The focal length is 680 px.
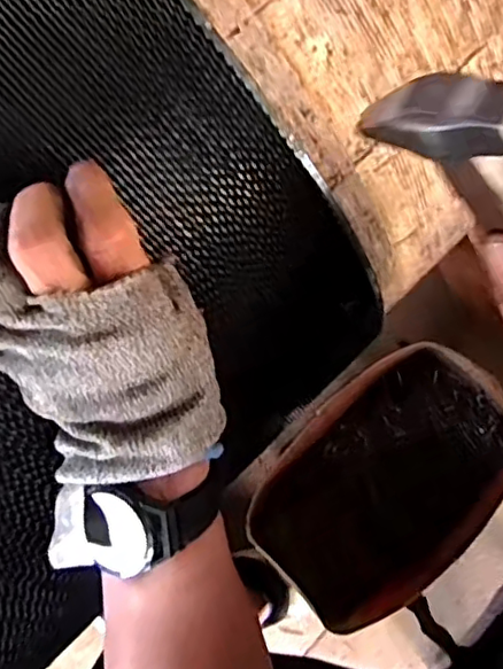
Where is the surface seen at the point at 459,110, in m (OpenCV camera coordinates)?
(0.080, -0.086, 0.250)

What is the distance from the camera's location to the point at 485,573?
86.1 centimetres

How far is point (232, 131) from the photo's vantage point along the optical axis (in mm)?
340

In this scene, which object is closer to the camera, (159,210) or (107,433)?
(107,433)

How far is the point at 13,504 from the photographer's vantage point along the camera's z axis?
0.373m

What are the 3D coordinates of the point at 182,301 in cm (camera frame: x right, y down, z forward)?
(-3.0, -1.5, 30.1)

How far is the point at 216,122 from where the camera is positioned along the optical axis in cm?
33.6

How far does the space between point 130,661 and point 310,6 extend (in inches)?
13.28

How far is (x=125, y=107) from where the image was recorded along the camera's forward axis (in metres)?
0.321

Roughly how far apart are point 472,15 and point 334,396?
268 mm

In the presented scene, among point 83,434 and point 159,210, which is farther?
point 159,210

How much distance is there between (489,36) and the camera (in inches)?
15.19

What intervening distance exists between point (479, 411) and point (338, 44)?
0.304 m

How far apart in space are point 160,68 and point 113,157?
48 millimetres

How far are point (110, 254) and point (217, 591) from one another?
0.609 feet

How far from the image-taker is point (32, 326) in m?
0.266

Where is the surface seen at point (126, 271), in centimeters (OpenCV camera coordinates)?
(-4.8, -2.5, 26.7)

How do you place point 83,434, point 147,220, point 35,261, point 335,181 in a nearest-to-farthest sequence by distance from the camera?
point 35,261, point 83,434, point 147,220, point 335,181

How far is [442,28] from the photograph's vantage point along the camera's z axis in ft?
1.203

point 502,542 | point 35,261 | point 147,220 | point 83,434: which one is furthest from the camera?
point 502,542

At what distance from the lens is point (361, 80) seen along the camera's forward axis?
0.359m

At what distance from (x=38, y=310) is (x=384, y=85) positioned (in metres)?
0.225

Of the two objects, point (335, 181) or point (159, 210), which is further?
point (335, 181)
